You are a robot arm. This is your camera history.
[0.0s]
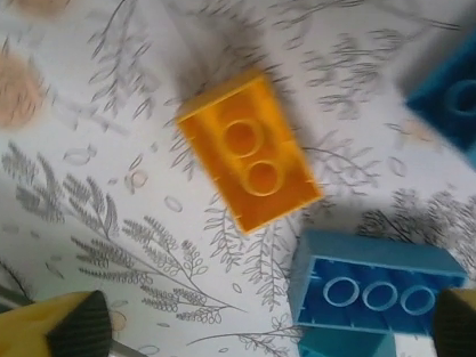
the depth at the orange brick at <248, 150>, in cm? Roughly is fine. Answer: 15
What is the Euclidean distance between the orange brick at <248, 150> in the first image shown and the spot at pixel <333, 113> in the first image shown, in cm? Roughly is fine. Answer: 4
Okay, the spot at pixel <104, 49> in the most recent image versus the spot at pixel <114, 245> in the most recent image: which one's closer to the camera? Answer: spot at pixel <104, 49> in the most recent image
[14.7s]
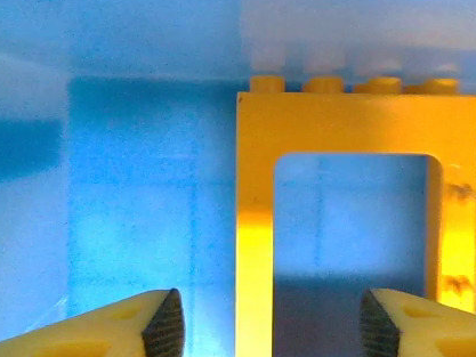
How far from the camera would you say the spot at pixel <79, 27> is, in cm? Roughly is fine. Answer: 9
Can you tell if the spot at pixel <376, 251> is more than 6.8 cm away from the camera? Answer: Yep
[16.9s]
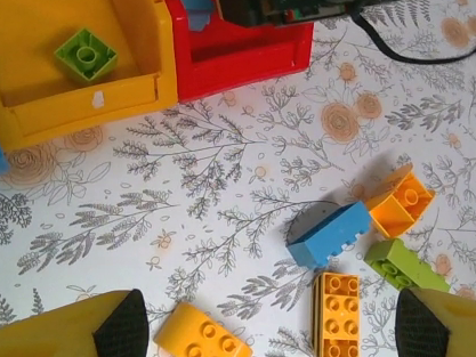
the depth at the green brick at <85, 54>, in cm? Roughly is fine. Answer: 32
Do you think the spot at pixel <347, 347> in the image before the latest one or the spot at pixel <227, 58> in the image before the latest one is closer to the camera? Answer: spot at pixel <227, 58> in the image before the latest one
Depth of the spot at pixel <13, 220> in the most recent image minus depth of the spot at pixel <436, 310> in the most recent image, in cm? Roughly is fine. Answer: 22
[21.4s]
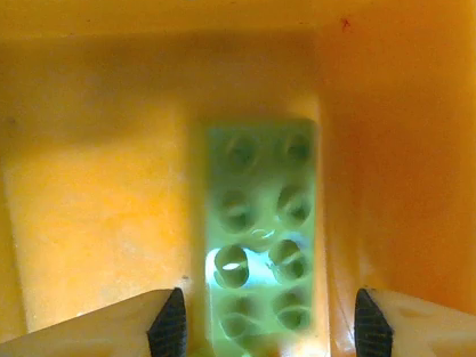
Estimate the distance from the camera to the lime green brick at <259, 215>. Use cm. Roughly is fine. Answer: 13
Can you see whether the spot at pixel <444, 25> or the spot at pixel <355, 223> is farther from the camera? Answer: spot at pixel <355, 223>
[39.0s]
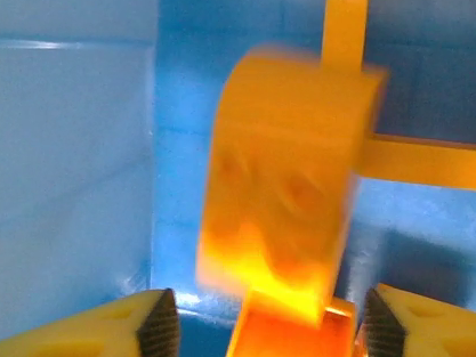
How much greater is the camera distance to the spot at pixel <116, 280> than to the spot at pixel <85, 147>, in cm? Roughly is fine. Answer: 3
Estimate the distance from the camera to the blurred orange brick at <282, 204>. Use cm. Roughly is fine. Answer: 10
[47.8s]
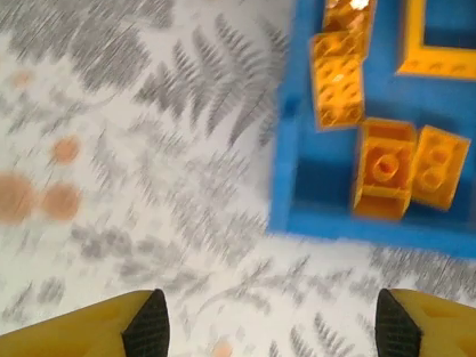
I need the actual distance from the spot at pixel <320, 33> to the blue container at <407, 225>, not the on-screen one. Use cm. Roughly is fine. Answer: 14
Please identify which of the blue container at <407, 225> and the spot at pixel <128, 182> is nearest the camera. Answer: blue container at <407, 225>
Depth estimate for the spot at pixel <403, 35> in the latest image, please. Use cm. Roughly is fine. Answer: 30
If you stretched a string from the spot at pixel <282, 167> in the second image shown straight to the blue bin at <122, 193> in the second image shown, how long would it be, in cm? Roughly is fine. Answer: 5
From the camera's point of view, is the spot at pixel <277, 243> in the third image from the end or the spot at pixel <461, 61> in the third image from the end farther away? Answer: spot at pixel <277, 243> in the third image from the end
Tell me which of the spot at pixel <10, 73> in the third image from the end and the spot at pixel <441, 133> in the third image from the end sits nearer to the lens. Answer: spot at pixel <441, 133> in the third image from the end
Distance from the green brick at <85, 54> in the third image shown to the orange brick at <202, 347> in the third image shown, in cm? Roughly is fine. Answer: 22
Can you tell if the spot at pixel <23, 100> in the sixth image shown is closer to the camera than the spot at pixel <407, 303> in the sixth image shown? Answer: Nope
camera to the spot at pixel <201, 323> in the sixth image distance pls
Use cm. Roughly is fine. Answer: 33
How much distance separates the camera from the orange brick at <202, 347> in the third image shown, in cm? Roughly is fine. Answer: 30
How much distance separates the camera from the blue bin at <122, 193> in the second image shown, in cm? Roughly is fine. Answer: 15
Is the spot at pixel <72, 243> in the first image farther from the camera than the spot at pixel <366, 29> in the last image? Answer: Nope
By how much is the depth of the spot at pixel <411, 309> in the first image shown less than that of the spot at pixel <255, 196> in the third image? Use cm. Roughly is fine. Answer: 18
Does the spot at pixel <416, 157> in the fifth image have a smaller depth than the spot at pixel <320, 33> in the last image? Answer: Yep
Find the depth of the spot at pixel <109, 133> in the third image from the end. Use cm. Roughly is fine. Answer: 13
